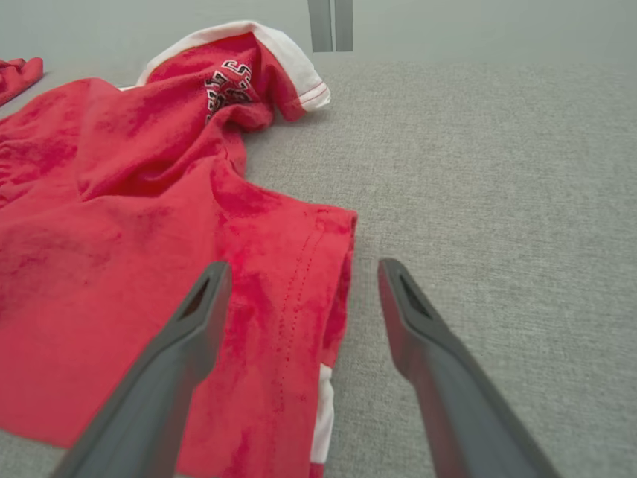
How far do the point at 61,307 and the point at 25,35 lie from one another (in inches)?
37.97

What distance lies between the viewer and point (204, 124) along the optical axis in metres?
0.203

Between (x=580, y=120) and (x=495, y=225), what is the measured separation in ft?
0.404

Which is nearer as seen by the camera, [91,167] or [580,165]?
[91,167]

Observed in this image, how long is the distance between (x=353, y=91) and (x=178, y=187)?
0.628ft

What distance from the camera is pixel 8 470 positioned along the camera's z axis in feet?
0.450

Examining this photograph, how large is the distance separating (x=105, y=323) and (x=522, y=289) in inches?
7.06

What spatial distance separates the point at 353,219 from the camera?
0.163m

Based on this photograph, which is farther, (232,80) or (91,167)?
(232,80)

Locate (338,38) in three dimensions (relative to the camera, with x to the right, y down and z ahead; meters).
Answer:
(0.036, -0.360, 0.663)

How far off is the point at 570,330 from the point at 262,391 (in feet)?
0.401

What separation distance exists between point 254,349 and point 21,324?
0.112m

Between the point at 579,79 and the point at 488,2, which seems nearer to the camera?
the point at 579,79

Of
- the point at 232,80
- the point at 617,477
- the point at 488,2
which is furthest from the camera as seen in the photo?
the point at 488,2

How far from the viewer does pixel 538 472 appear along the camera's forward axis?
0.057 metres

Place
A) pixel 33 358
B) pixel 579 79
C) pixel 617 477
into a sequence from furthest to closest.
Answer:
pixel 579 79, pixel 33 358, pixel 617 477

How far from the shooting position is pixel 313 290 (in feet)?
0.432

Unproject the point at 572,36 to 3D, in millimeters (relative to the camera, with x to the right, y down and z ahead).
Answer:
(394, -315, 587)

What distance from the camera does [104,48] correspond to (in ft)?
2.480

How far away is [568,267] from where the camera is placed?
17.0 cm

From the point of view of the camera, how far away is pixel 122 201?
0.527 ft

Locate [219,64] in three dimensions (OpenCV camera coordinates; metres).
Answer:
(-0.059, -0.103, 0.214)

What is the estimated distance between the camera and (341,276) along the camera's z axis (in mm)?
146
